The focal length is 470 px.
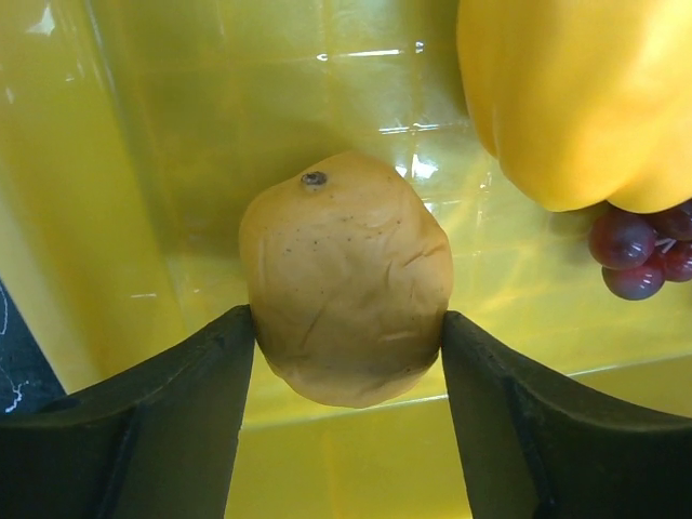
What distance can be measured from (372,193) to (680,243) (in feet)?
0.390

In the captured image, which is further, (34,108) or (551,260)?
(551,260)

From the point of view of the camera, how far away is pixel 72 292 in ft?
0.353

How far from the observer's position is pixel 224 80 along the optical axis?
0.137 meters

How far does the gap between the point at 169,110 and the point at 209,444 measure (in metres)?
0.095

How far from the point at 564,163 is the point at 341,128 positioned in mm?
70

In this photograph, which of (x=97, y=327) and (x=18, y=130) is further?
(x=97, y=327)

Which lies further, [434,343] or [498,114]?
[434,343]

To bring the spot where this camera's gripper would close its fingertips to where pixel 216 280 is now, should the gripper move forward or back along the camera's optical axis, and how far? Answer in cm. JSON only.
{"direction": "forward", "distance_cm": 2.4}

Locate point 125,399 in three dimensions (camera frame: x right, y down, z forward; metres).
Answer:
(-0.037, 0.023, 0.078)

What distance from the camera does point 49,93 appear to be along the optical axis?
10.4cm

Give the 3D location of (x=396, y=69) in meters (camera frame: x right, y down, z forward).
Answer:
(0.015, -0.058, 0.143)

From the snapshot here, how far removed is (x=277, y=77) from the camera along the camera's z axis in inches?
5.47

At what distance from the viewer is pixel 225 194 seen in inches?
6.13

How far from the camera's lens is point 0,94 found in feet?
0.285

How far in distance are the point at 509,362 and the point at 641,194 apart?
0.057m

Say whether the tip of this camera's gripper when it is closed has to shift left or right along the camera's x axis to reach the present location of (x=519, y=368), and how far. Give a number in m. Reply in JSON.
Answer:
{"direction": "right", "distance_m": 0.035}

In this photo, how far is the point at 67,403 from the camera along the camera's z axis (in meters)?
0.076

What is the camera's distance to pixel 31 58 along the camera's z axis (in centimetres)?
9.8

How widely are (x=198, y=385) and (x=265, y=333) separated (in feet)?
0.129

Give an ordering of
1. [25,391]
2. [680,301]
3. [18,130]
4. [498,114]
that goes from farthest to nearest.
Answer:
[680,301] > [25,391] > [498,114] > [18,130]

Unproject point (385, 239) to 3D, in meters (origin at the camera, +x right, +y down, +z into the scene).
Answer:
(0.010, -0.005, 0.122)

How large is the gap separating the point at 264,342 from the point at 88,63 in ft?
0.291

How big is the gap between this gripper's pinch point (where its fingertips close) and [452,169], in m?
0.065

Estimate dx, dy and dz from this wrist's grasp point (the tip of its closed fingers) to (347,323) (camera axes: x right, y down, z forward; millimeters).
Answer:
(0, -2, -21)

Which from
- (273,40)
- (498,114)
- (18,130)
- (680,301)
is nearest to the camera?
(18,130)

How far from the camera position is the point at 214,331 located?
0.120 metres
